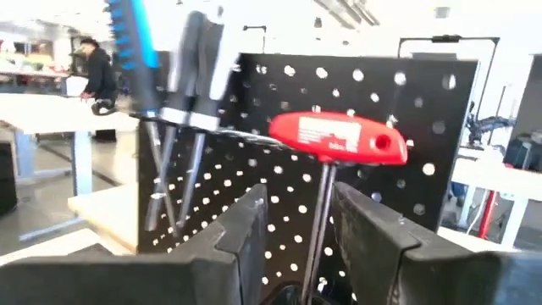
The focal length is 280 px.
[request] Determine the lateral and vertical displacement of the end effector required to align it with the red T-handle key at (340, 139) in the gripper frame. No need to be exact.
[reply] 3 cm to the right; 1 cm up
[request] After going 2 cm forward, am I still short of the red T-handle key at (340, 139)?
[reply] Yep
